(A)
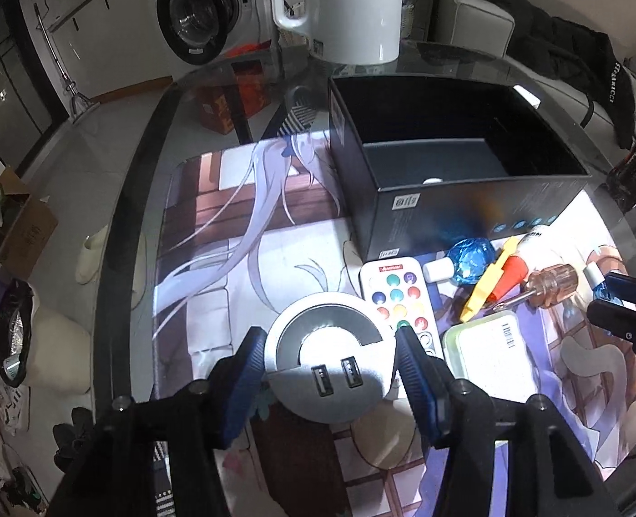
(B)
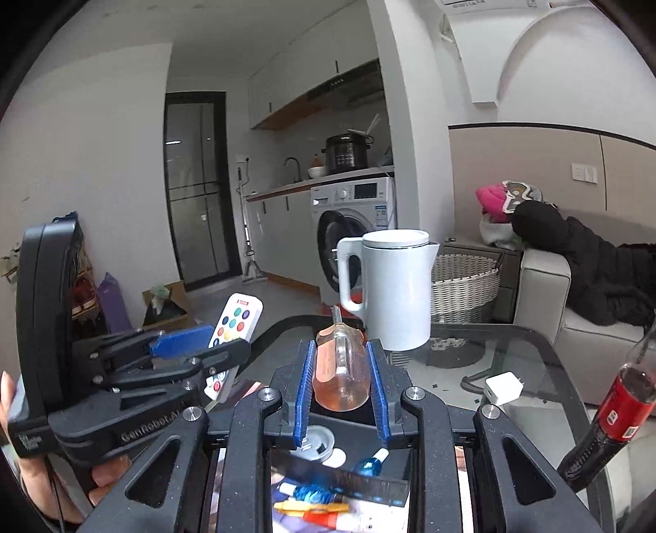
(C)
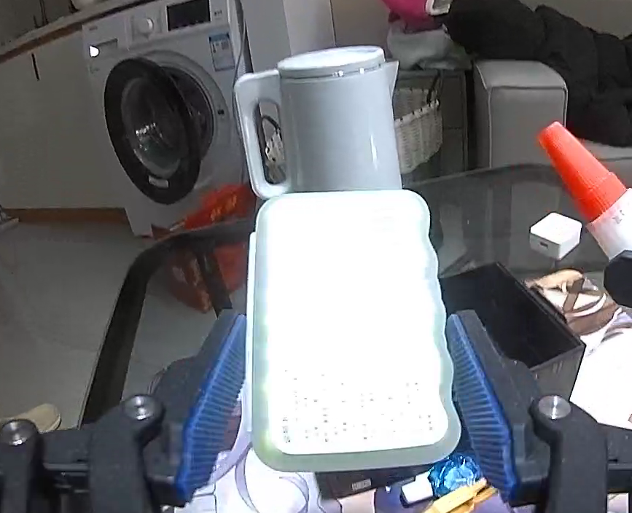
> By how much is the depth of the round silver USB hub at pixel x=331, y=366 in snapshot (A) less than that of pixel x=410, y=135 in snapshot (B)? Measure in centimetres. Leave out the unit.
90.7
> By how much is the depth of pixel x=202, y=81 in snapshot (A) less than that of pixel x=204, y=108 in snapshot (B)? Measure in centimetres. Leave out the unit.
150.3
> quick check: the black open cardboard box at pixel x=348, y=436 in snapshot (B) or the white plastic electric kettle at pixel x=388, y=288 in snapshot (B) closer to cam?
black open cardboard box
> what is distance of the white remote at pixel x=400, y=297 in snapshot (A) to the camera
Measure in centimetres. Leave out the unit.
16.4
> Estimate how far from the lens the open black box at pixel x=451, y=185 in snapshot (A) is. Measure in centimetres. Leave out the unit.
11.7
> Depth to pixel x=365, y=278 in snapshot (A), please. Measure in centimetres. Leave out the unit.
17.1
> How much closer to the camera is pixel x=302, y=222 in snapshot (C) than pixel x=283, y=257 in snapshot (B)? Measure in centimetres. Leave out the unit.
210.3
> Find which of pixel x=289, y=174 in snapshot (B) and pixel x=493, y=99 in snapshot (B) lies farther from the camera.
pixel x=289, y=174 in snapshot (B)
